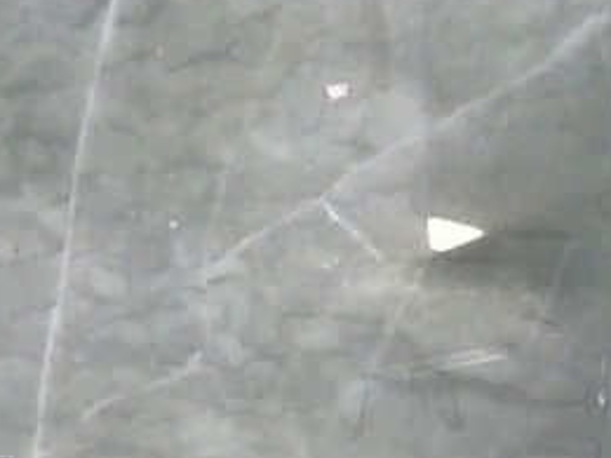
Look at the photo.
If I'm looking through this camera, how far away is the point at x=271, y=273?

roughly 0.194 meters

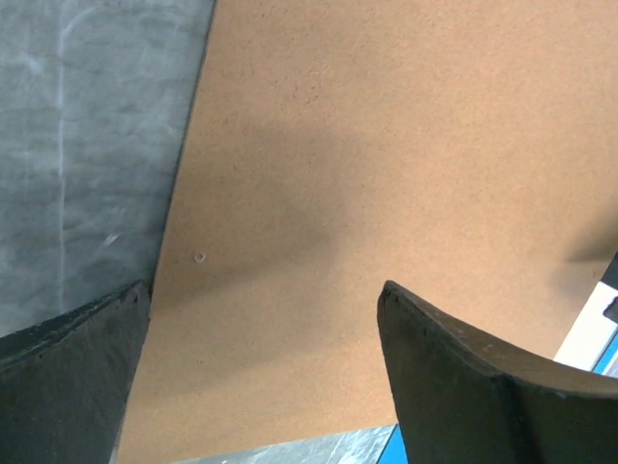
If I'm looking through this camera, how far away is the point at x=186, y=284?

roughly 0.154 meters

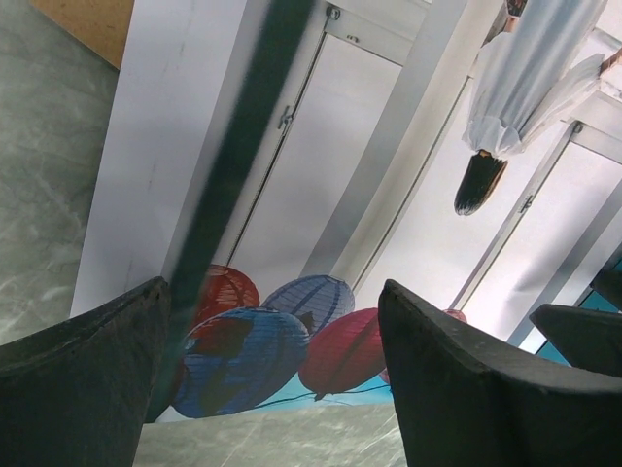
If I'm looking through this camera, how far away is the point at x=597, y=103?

roughly 0.196 meters

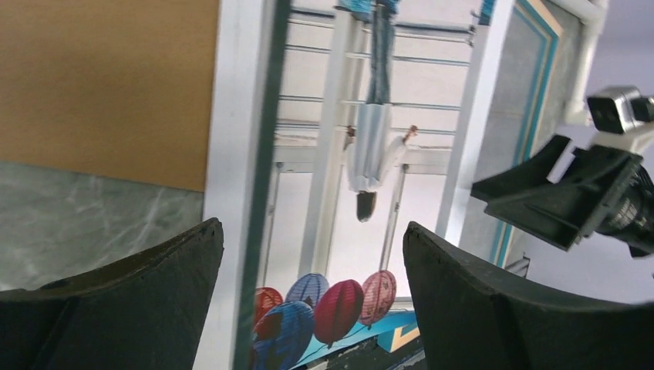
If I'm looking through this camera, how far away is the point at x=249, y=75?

roughly 0.201 meters

